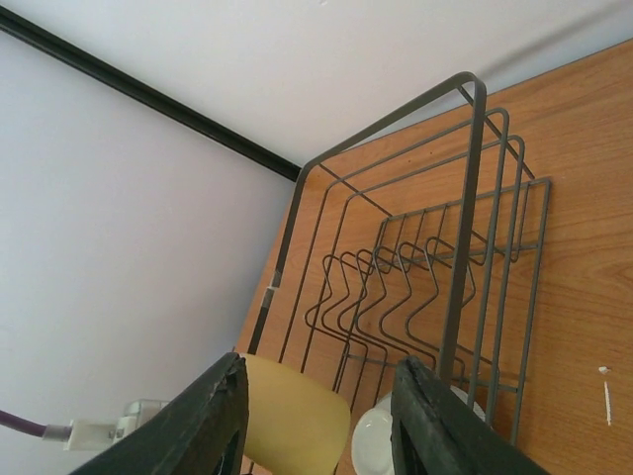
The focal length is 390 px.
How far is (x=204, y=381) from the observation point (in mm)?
73

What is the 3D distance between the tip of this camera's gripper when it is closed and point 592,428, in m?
0.225

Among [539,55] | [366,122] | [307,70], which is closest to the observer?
[539,55]

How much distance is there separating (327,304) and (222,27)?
385mm

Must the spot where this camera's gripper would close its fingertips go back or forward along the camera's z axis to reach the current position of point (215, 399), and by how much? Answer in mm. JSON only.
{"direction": "back", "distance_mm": 27}

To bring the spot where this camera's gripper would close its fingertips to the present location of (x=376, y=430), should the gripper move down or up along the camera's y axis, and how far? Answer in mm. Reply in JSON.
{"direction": "down", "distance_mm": 102}

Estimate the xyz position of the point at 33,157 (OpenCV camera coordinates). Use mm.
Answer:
(-495, -136, 669)

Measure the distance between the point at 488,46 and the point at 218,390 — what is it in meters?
0.413

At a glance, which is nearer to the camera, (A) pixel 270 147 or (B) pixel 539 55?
(B) pixel 539 55

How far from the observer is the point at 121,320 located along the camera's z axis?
0.726m

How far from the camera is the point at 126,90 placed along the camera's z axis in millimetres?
725

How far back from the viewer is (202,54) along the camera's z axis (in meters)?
0.564

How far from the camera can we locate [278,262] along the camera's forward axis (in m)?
0.431

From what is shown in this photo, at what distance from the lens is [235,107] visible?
2.267ft

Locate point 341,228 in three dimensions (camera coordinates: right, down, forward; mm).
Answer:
(38, -11, 577)

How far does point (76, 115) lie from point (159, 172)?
0.565ft

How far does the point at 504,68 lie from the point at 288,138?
42.3 centimetres

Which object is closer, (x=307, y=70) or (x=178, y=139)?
(x=307, y=70)

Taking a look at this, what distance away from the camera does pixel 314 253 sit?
24.38 inches

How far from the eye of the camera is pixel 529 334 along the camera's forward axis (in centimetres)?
27.6

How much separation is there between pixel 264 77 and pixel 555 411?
523 millimetres

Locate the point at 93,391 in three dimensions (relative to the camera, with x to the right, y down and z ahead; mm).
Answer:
(-409, 286, 703)

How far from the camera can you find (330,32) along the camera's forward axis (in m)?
0.431

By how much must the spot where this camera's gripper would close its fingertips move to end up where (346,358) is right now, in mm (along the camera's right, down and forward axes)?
(33, 106, 340)

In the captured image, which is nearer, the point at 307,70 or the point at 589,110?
the point at 589,110

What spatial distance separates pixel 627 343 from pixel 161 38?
636 mm

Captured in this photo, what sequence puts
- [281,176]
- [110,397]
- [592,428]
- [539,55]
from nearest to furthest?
1. [592,428]
2. [539,55]
3. [110,397]
4. [281,176]
